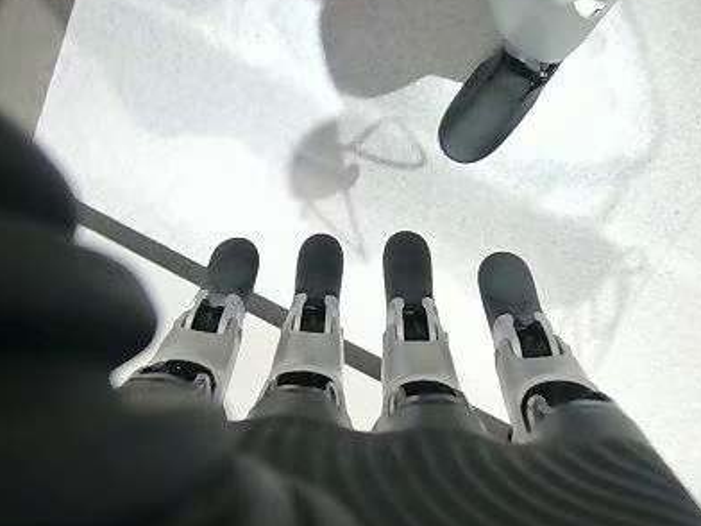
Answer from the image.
[request] Now determine: the surface at column 308, row 365 or the surface at column 59, row 95, which is farther from the camera? Format: JSON
[reply] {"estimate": "surface at column 59, row 95"}
[request] How far away from the viewer does the surface at column 172, row 2 sit in m? Round it. Format: JSON
[reply] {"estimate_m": 0.56}
[request] does the surface at column 506, row 63 exceed 0.24 meters in distance from the camera
Format: JSON
[reply] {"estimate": true}
[request] Distance of the surface at column 630, row 312 from the lens in m? Round it. Format: JSON
[reply] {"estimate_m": 0.57}
[request] Work out how far the surface at column 580, row 231 is from the camera's viewpoint. (in m) Round it. Format: JSON
[reply] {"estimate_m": 0.56}
[request] what depth is the surface at column 265, row 68 at
(in m) Round it. Format: JSON
[reply] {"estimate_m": 0.56}
[request] In the actual world, the surface at column 308, row 365 is how far from the surface at column 265, row 68 in m? Round it. Format: JSON
[reply] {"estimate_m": 0.50}
